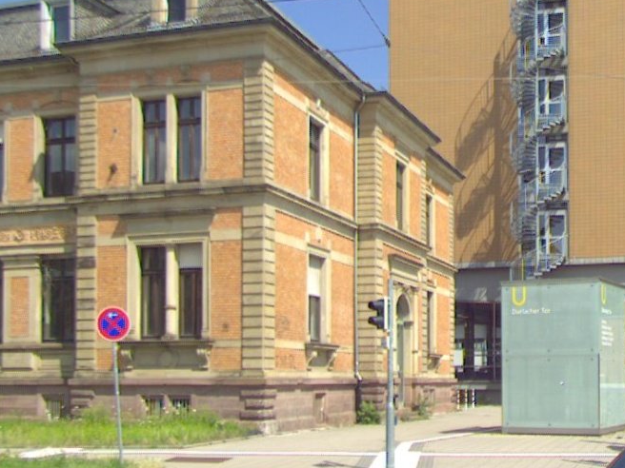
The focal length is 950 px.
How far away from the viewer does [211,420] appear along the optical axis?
2483 cm

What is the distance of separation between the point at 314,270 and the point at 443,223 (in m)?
14.8

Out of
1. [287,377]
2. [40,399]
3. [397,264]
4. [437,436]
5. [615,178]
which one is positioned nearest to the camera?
[437,436]

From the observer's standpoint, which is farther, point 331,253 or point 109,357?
point 331,253

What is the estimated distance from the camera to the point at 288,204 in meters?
27.7

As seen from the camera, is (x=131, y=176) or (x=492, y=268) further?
(x=492, y=268)

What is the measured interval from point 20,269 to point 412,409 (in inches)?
531

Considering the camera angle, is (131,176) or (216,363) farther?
(131,176)

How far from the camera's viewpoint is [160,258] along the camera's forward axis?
28166 mm

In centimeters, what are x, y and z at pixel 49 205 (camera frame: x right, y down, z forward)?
(-777, -71, 2981)

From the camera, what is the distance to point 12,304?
30.2 m

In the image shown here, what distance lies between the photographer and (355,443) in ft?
73.3

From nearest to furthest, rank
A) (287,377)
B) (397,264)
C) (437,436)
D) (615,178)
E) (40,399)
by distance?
(437,436) < (287,377) < (40,399) < (397,264) < (615,178)

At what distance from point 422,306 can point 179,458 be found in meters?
19.0

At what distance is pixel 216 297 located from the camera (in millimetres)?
26503

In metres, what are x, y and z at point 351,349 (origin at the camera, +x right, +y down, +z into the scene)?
(1.32, 3.73, 31.73)

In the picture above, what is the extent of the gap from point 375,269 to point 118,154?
9090 millimetres

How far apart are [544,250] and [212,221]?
2870cm

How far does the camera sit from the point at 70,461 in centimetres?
1746

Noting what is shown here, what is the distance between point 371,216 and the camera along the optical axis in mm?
32460

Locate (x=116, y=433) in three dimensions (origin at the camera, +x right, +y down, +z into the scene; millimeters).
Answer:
(-4545, 4506, 22432)

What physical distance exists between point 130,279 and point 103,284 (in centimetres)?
87

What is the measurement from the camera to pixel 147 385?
26966 millimetres
